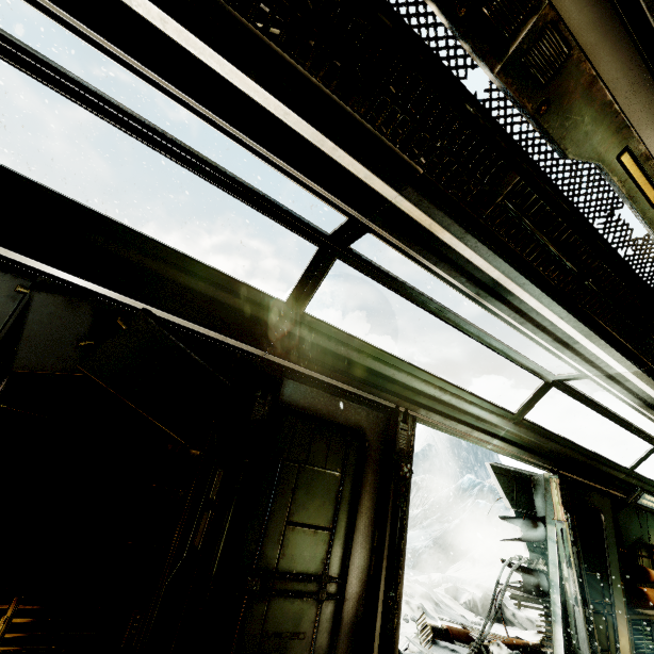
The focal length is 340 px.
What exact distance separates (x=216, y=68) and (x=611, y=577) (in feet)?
28.1

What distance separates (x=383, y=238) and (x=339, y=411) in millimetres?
1876

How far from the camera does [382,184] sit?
2234 mm

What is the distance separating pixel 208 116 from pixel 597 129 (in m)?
2.45

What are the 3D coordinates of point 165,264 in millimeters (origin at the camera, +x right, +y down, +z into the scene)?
(-1263, -488, 2662)

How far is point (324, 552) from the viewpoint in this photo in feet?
10.5

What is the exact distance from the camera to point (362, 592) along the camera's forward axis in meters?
3.28

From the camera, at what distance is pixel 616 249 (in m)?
2.85

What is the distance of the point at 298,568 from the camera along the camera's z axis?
3.03m

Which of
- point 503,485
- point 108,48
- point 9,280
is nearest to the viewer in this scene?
point 108,48

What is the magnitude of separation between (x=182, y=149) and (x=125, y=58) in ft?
1.82

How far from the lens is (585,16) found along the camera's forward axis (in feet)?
5.85

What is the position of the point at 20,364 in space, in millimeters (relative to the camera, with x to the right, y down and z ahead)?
(-2062, 254, 2299)

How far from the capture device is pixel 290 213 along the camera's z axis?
2.67 metres

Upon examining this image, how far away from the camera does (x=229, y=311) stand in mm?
2969

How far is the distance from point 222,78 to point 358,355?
2.53 metres

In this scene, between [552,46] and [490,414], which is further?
[490,414]

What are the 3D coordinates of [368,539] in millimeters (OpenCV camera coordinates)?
(411, 2129, 3443)

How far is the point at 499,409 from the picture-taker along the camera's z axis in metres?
4.51

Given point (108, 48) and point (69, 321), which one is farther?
point (69, 321)

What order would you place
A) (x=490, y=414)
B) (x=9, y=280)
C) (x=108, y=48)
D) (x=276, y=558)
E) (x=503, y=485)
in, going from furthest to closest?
(x=503, y=485) > (x=490, y=414) > (x=276, y=558) > (x=9, y=280) > (x=108, y=48)

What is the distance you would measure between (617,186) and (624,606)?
6998mm

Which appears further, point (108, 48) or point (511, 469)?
point (511, 469)
